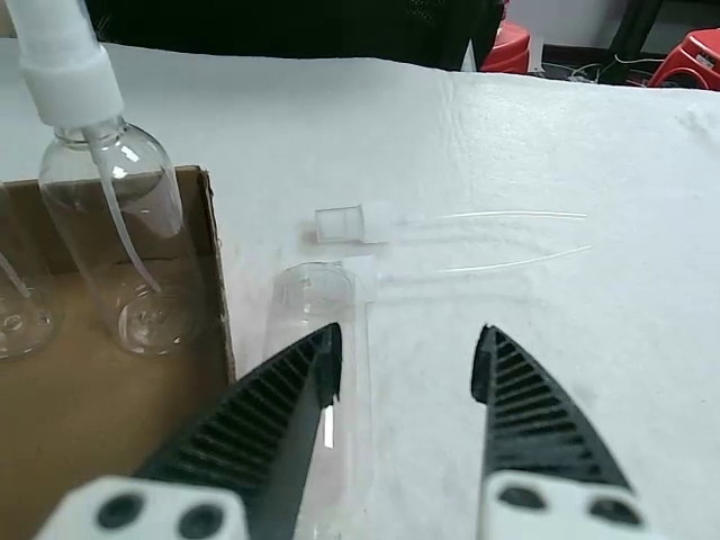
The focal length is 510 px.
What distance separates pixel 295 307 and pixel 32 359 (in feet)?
0.37

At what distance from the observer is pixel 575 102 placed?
1.362 feet

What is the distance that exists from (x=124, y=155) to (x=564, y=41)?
1.67 m

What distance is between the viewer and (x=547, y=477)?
79mm

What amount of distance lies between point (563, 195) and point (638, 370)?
0.13 meters

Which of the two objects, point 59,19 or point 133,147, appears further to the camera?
point 133,147

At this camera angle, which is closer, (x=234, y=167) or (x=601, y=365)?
(x=601, y=365)

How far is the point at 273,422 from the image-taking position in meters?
0.10

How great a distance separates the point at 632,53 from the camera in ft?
5.06

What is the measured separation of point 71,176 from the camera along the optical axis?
15.3cm

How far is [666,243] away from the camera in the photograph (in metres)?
0.31

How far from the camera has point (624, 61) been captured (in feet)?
5.10

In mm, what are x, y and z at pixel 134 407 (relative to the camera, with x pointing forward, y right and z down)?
(201, -92, 54)

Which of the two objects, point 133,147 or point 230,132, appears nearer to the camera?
point 133,147

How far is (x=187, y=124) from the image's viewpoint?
345mm

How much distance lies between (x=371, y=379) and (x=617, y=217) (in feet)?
0.65

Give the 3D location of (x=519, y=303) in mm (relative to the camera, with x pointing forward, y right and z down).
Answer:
(262, 78, 17)

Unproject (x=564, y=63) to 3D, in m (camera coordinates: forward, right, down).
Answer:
(1.584, 0.609, -0.643)

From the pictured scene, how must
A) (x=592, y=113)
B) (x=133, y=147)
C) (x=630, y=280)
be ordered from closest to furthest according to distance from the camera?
(x=133, y=147), (x=630, y=280), (x=592, y=113)

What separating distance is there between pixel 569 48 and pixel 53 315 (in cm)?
167.6

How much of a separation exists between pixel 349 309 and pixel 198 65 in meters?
0.27

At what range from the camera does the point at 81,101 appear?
0.456 ft

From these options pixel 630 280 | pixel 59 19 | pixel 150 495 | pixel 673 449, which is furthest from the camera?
pixel 630 280
